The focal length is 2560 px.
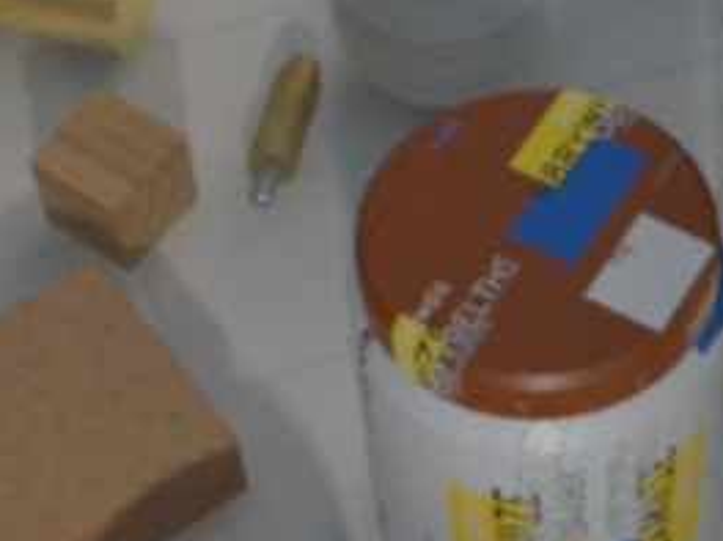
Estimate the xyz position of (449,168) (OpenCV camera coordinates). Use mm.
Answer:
(17, -20, 500)

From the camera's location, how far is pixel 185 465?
566 millimetres

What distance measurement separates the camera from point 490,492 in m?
0.502

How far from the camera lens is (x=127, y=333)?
1.923 ft

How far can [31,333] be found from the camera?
58.8cm

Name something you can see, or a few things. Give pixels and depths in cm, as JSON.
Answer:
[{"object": "jar", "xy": [540, 363], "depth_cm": 47.4}]

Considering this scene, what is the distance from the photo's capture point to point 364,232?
0.493 m

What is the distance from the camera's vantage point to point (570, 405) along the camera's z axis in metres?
0.478

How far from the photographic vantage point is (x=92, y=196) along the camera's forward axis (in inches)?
23.89

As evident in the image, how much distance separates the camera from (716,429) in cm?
52.4
